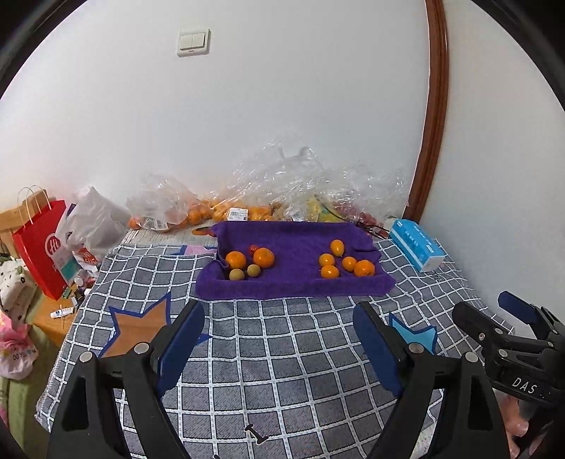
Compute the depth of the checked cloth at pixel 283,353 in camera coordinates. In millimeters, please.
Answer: About 284 millimeters
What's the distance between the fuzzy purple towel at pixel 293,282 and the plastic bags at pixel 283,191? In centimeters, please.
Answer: About 30.4 centimeters
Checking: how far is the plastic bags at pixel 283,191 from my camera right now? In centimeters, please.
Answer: About 58.2 centimeters
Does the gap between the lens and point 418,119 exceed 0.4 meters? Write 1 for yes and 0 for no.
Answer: 1
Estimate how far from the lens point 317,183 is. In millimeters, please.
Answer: About 563 millimeters
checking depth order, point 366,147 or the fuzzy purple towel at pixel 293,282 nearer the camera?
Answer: The fuzzy purple towel at pixel 293,282
